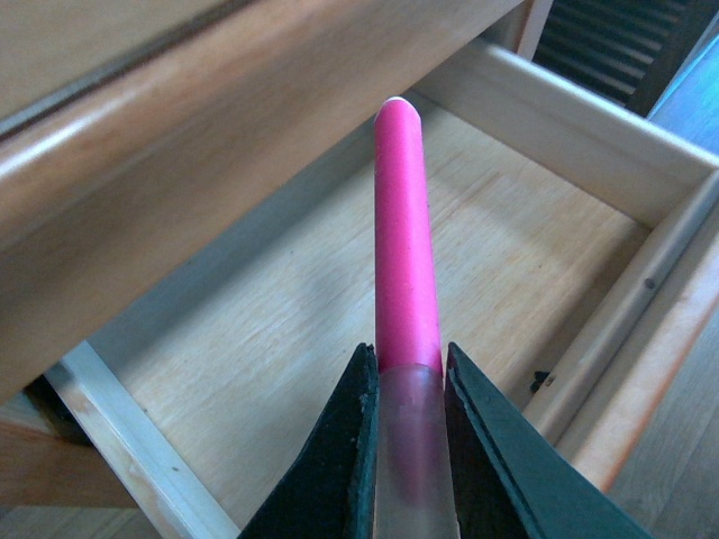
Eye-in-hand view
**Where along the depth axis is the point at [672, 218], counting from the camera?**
0.277 meters.

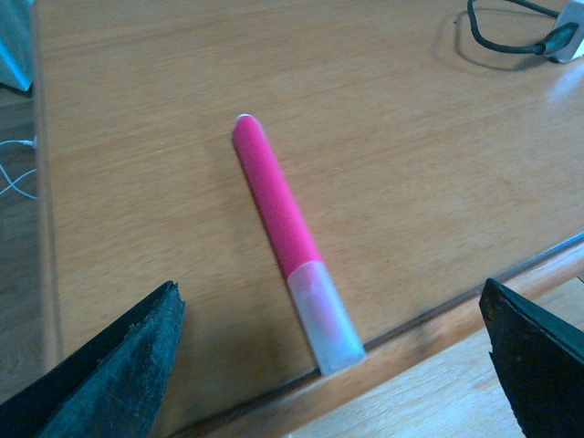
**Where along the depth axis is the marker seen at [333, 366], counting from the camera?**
0.114 meters.

